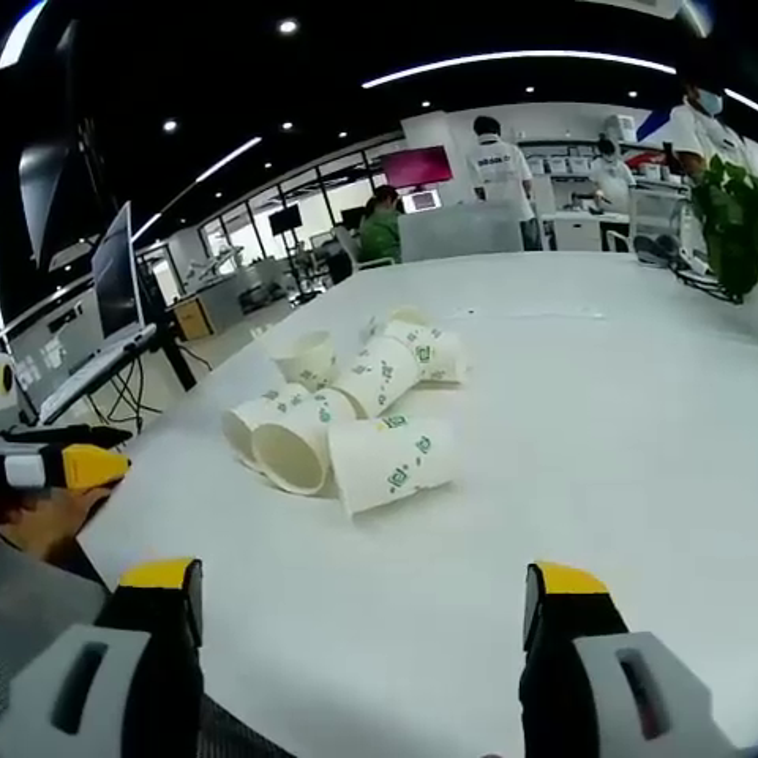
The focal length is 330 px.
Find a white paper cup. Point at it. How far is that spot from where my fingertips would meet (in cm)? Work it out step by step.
Where the fingertips would meet: pixel (389, 542), depth ≈ 12.8 cm
White paper cup: pixel (382, 371), depth ≈ 32.9 cm
Forward = object depth - fingertip depth = 32.9 - 12.8 = 20.1 cm
Right of the fingertips ≈ 1.0 cm
Down from the fingertips ≈ -9.0 cm
Distance = sqrt(forward^2 + right^2 + down^2) = sqrt(20.1^2 + 1.0^2 + (-9.0)^2) = 22.0 cm
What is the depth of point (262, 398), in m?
0.325
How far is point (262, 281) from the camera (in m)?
5.028
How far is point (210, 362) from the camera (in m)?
3.418
